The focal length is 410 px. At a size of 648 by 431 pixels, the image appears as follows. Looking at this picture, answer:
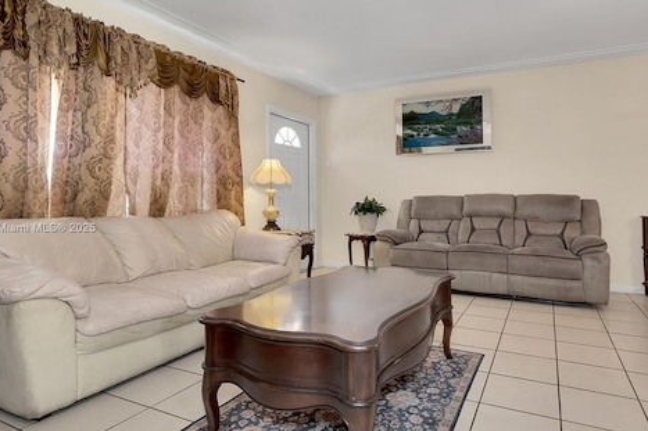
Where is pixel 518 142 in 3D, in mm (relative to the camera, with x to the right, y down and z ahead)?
(2269, -853, 4580)

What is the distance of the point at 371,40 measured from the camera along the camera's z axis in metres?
3.98

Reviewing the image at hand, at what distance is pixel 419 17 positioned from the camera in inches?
136

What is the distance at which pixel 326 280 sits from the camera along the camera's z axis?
2.36 metres

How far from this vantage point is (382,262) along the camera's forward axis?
4431 mm

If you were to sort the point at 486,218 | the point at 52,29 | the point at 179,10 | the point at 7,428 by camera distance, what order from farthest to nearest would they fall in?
the point at 486,218 > the point at 179,10 > the point at 52,29 > the point at 7,428

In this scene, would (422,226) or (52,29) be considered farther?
(422,226)

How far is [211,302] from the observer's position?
265 cm

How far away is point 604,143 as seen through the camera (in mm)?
4110

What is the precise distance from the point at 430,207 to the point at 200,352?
3043 millimetres

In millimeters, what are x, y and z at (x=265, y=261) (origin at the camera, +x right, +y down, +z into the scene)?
(-477, 391, 3481)

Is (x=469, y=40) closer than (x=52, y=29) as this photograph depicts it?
No

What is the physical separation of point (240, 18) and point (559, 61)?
3324 mm

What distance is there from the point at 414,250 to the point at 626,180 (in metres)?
2.34

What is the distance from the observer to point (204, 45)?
4.04 metres

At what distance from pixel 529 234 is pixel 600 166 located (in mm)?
1060

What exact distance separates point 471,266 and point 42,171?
3.53 metres

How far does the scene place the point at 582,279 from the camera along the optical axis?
3.40 metres

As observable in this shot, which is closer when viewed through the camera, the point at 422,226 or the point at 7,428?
the point at 7,428

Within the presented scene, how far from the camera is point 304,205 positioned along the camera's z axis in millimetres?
5663

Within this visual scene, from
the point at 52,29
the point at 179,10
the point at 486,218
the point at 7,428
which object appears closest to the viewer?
the point at 7,428

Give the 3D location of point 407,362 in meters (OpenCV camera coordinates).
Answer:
(0.34, 0.60, 1.63)

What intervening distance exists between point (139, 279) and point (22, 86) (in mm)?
1363
